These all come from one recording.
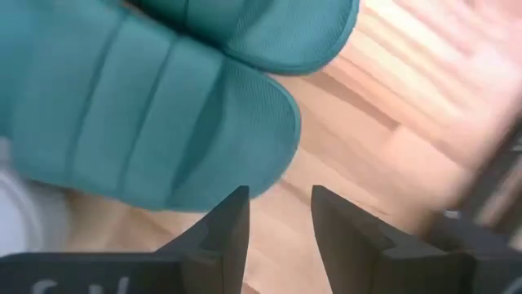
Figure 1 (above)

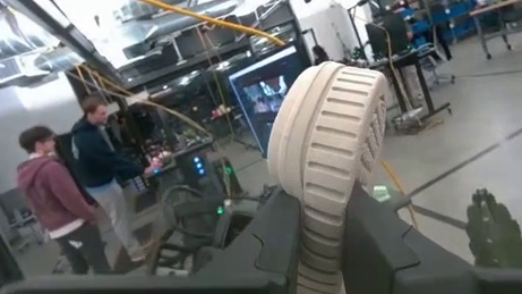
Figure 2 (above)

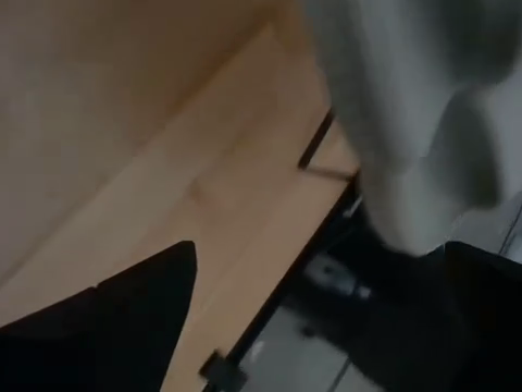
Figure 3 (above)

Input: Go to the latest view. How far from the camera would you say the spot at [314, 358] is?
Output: ~0.43 metres
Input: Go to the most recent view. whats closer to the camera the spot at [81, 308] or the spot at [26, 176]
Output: The spot at [81, 308]
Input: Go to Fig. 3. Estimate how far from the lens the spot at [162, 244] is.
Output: ~0.28 metres
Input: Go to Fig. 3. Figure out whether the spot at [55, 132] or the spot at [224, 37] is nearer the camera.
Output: The spot at [55, 132]
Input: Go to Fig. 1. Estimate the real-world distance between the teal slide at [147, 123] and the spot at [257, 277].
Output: ~0.28 metres
